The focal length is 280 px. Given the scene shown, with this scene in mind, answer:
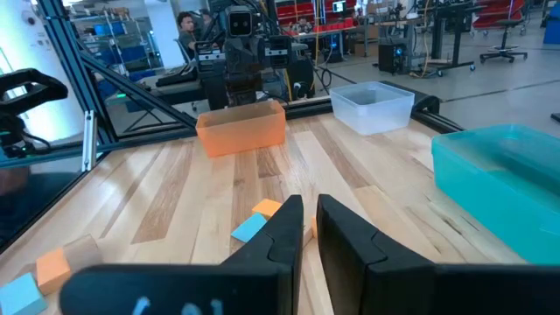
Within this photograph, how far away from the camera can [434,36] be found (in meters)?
3.949

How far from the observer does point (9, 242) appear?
0.406 meters

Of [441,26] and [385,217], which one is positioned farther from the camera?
[441,26]

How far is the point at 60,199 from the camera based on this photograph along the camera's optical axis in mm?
514

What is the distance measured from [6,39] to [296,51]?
349.5 centimetres

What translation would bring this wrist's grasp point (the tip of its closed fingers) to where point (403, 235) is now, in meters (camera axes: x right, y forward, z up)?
(0.123, 0.203, -0.066)

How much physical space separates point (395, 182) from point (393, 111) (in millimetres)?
214

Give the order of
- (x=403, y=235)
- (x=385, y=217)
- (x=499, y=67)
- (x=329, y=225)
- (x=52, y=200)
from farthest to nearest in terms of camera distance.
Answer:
(x=499, y=67)
(x=52, y=200)
(x=385, y=217)
(x=403, y=235)
(x=329, y=225)

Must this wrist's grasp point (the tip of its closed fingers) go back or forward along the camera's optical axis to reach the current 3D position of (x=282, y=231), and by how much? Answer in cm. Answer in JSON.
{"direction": "back", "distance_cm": 3.5}

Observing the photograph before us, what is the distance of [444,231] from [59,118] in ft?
11.046

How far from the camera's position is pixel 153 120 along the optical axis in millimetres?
815

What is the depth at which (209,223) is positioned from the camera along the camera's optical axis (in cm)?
38.3

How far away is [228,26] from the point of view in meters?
0.516

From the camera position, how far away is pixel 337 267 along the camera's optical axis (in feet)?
0.274

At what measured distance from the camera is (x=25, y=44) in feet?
9.093

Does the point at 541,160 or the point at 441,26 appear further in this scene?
the point at 441,26

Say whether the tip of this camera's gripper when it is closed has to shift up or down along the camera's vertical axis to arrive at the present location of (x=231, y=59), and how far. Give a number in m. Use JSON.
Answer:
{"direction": "up", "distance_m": 0.198}

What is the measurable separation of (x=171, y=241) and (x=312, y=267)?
0.185 m

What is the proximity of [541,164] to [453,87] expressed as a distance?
347.0 cm

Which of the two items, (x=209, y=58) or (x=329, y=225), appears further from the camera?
(x=209, y=58)

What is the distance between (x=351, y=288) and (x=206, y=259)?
0.284 metres

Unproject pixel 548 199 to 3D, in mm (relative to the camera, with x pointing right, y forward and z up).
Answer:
(308, 327, -47)

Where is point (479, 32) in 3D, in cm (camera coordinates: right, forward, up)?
(302.7, 433.9, 195.9)

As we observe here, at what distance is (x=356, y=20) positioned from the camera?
13.295 ft

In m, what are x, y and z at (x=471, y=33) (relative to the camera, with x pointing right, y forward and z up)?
(2.918, 4.358, 1.954)

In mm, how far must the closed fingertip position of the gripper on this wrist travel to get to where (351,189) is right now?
314

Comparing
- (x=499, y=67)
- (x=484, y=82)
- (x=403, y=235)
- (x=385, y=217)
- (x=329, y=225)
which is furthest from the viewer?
(x=499, y=67)
